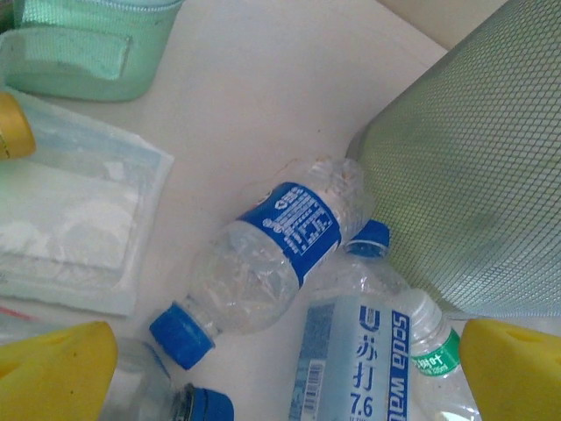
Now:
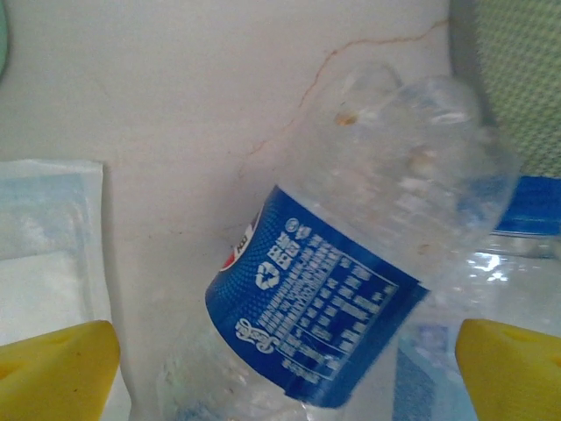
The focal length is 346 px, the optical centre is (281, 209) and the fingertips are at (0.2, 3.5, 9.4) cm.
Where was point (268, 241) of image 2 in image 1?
[281, 194]
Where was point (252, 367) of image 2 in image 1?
[269, 237]
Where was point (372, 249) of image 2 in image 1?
[326, 202]
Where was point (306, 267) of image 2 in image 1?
[300, 203]
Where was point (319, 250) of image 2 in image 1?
[306, 198]
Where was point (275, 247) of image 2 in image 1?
[285, 195]
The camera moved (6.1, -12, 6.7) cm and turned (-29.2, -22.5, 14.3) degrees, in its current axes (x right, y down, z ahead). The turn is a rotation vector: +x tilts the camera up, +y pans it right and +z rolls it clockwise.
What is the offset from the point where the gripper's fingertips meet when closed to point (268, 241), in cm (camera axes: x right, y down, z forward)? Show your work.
Same point in image 1: (281, 194)
Lens distortion: small
Without the rotation = (281, 194) rotated by (29.2, 22.5, -14.3) degrees = (408, -36)
Disparity in y = -36 - 241 = -277 px
Pixels from centre = -36 - 209 = -245 px
Depth = (focal length * move down - pixels from centre * move ahead) / disparity = (346 * (-12) - (-245) * 6.7) / (-277) = (-4152 - (-1641.5)) / (-277) = -2510.5 / (-277) = 9.1 cm
Right of the camera = (x - centre x) * depth / focal length = (268 - 281) * 9.1 / 346 = -0.3 cm
Down from the camera = (y - centre y) * depth / focal length = (241 - 209) * 9.1 / 346 = 0.8 cm
From the fingertips = (right, down, depth) - fingertips = (-0.3, 0.8, 9.1) - (0.2, 3.5, 9.4) = (-0.5, -2.7, -0.3) cm
Would closing now pinch that exact spot? no
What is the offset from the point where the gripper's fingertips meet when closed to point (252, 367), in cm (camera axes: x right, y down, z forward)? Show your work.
Same point in image 1: (269, 237)
Lens distortion: small
Without the rotation = (269, 237) rotated by (29.2, 22.5, -14.3) degrees = (402, 28)
Disparity in y = 28 - 367 = -339 px
Pixels from centre = 28 - 209 = -181 px
Depth = (focal length * move down - pixels from centre * move ahead) / disparity = (346 * (-12) - (-181) * 6.7) / (-339) = (-4152 - (-1212.7)) / (-339) = -2939.3 / (-339) = 8.7 cm
Right of the camera = (x - centre x) * depth / focal length = (252 - 281) * 8.7 / 346 = -0.7 cm
Down from the camera = (y - centre y) * depth / focal length = (367 - 209) * 8.7 / 346 = 4.0 cm
From the fingertips = (right, down, depth) - fingertips = (-0.7, 4.0, 8.7) - (0.2, 3.5, 9.4) = (-0.9, 0.5, -0.7) cm
Would closing now pinch that exact spot? yes
